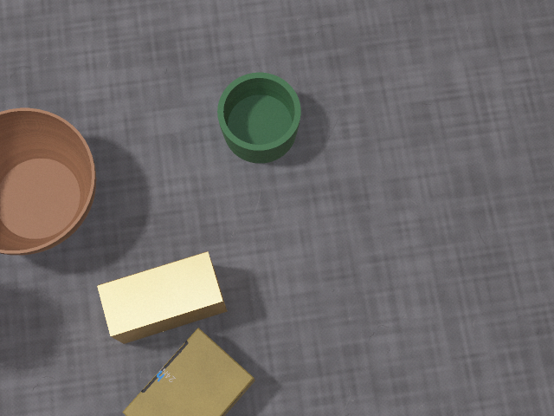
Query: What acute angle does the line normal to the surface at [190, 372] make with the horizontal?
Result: Roughly 90 deg
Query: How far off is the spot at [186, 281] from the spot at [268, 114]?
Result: Roughly 148 mm
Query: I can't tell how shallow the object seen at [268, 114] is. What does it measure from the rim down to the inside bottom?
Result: Roughly 27 mm
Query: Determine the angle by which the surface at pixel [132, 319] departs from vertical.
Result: Roughly 90 deg
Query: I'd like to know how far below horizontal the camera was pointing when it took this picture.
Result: Roughly 75 deg
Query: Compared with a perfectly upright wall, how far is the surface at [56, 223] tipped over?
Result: Roughly 90 deg
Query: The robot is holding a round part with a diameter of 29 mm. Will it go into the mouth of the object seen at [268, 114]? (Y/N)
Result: Y
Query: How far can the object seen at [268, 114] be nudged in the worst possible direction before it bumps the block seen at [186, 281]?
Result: Roughly 80 mm
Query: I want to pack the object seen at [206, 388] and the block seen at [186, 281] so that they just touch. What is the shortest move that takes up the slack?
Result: Roughly 9 mm
